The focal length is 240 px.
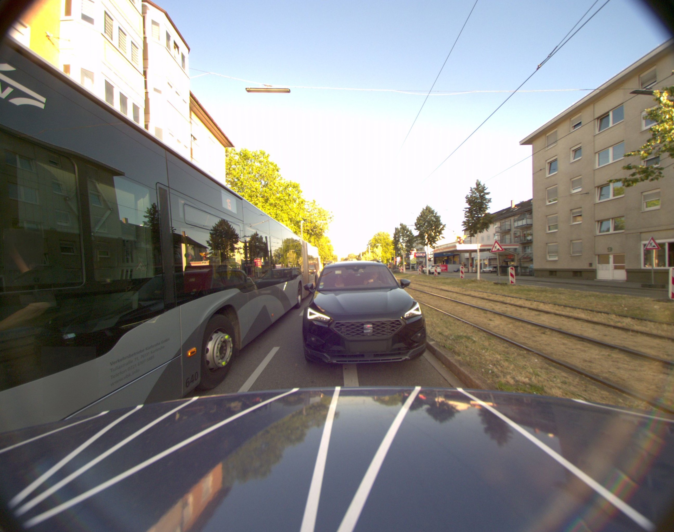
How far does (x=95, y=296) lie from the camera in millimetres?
1669

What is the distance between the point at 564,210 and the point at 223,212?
28.7 meters

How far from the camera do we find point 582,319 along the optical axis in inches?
261

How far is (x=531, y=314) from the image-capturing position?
24.3 feet

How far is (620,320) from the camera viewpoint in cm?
641

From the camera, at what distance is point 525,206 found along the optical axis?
4770 cm

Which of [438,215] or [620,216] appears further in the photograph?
[438,215]

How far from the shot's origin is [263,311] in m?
4.92

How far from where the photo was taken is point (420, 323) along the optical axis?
3344 millimetres

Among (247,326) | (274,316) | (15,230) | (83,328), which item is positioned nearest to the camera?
(15,230)

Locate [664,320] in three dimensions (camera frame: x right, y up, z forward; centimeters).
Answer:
(852, -136, 618)

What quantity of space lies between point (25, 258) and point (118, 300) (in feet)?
1.99

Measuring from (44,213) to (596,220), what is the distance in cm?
2847

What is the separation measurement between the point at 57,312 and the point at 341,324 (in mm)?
2447

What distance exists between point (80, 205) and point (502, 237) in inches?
2490

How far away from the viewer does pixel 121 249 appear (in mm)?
1878

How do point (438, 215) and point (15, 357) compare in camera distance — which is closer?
point (15, 357)

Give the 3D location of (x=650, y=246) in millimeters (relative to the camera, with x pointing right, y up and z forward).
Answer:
(18113, 1259, 13725)

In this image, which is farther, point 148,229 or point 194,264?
point 194,264

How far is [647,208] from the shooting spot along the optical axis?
15767 millimetres

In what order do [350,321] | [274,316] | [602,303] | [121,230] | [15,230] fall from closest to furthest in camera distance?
[15,230]
[121,230]
[350,321]
[274,316]
[602,303]

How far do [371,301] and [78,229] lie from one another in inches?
134

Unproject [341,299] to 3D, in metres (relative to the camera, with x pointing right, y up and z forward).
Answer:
(0.05, -0.53, 4.10)
